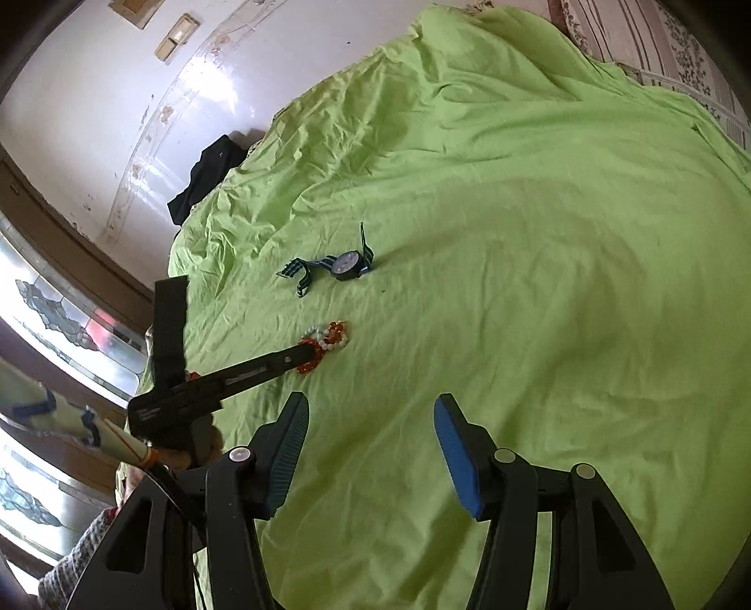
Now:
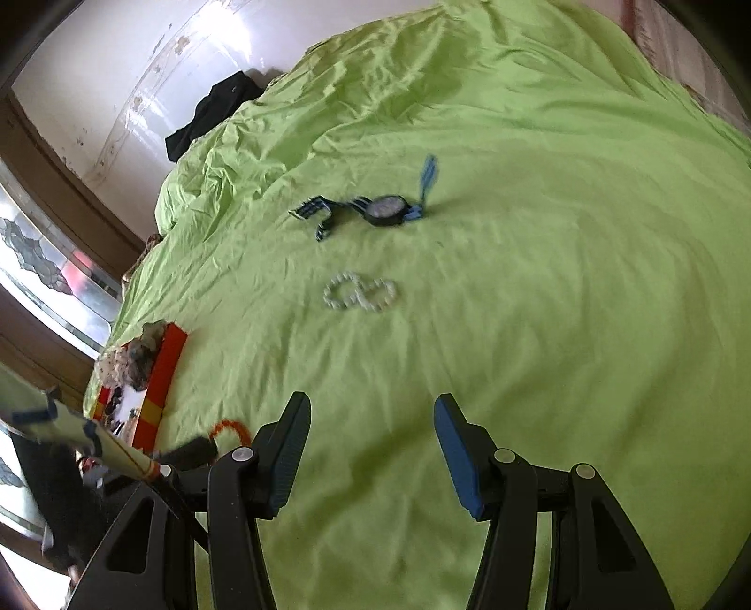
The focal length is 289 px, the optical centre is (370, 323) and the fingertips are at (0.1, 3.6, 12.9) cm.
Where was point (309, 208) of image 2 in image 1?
[291, 268]
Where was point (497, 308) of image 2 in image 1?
[416, 340]
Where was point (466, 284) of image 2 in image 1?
[397, 322]
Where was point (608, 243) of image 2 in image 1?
[512, 267]
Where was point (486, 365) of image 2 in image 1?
[406, 384]
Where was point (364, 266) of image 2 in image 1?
[331, 317]
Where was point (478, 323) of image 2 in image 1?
[402, 352]
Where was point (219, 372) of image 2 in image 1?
[234, 409]
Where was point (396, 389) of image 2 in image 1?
[346, 409]
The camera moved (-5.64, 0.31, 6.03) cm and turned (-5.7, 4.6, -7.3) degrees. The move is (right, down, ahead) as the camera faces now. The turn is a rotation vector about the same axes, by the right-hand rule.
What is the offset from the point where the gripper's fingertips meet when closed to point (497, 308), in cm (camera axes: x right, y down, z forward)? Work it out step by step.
In image 1: (416, 340)
Lens distortion: too large to triangulate
Depth by eye ~ 15.5 cm
Right of the camera ~ 7.3 cm
Down from the camera ~ -0.8 cm
From the fingertips = (right, down, depth) - fingertips = (7.3, -0.8, 15.5) - (0.1, 3.6, 12.9) = (7.2, -4.4, 2.6) cm
Would the fingertips close on that exact spot? no
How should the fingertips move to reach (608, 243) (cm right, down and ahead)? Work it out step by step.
In image 1: (512, 267)
Lens distortion: too large to triangulate
Depth by eye ~ 13.0 cm
Right of the camera ~ 14.9 cm
Down from the camera ~ -5.0 cm
From the fingertips = (right, down, depth) - fingertips = (14.9, -5.0, 13.0) - (0.1, 3.6, 12.9) = (14.8, -8.6, 0.1) cm
Would the fingertips close on that exact spot? no
